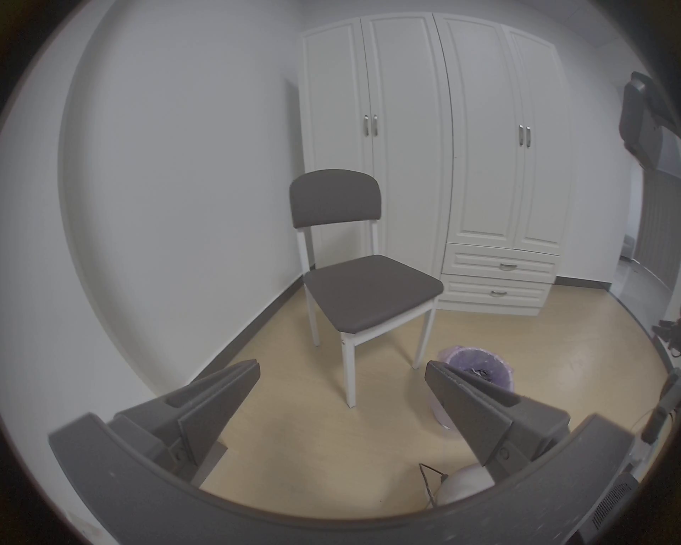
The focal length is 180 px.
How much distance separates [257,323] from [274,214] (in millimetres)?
670

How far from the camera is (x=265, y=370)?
76.5 centimetres

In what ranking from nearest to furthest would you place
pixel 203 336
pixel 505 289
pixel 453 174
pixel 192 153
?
pixel 192 153
pixel 203 336
pixel 453 174
pixel 505 289

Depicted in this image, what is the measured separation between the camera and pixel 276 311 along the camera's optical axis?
118.1 centimetres

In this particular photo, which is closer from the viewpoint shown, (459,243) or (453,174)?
(453,174)

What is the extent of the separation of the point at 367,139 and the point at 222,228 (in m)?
0.82

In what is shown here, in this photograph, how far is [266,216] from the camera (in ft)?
3.33

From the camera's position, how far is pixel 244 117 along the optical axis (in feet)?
2.31

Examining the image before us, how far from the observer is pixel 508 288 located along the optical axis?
86.2 cm

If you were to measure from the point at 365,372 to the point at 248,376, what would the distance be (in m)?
0.78

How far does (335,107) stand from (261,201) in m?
0.65

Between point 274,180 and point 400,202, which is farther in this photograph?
point 274,180

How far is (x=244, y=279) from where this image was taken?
2.955ft

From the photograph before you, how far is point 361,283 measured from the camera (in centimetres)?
58.8

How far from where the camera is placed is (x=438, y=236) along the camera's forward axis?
89.9 cm

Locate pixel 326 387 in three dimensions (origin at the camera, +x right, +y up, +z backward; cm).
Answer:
(-5.5, -47.4, -68.8)

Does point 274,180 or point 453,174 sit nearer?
point 453,174

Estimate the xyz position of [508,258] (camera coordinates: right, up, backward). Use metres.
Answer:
(0.938, 0.084, -0.792)

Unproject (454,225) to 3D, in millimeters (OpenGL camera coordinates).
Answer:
(596, 246, -846)

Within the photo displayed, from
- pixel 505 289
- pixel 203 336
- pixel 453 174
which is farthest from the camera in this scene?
pixel 505 289

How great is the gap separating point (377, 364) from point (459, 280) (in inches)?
26.37

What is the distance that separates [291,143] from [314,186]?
0.84 m

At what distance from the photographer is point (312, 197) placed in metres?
0.62
